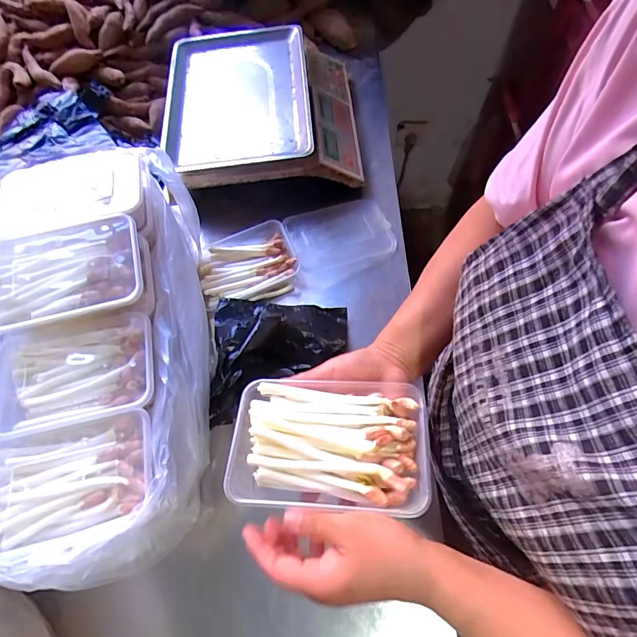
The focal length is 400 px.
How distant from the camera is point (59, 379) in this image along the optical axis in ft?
1.406

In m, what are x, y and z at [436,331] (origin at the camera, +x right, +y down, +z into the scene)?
(0.120, 0.013, 0.405)

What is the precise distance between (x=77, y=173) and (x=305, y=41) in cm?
51.5

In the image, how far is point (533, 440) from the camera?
24.9 centimetres

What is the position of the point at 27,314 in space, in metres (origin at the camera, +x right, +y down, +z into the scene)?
(-0.306, -0.004, 0.420)

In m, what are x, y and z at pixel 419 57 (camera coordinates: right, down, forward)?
(0.287, -0.738, 1.130)

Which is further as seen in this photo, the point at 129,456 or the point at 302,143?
the point at 302,143

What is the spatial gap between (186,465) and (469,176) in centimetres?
128.7

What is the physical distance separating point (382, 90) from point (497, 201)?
1.974 feet

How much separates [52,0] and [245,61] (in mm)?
360

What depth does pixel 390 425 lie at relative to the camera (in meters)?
0.345

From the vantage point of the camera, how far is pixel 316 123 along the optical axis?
679 mm

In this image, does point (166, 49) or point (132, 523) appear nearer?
point (132, 523)

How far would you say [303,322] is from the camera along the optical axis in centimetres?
56.1

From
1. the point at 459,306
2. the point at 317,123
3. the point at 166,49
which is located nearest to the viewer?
the point at 459,306

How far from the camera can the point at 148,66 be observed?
77.8 centimetres

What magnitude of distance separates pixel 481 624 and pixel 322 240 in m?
0.519

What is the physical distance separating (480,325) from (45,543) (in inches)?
16.55

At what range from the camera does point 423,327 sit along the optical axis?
40.4 cm

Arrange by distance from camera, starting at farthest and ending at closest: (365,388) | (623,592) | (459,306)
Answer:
1. (365,388)
2. (459,306)
3. (623,592)

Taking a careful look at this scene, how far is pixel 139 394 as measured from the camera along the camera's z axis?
0.428 meters

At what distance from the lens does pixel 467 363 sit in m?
0.311

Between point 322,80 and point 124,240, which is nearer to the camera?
point 124,240
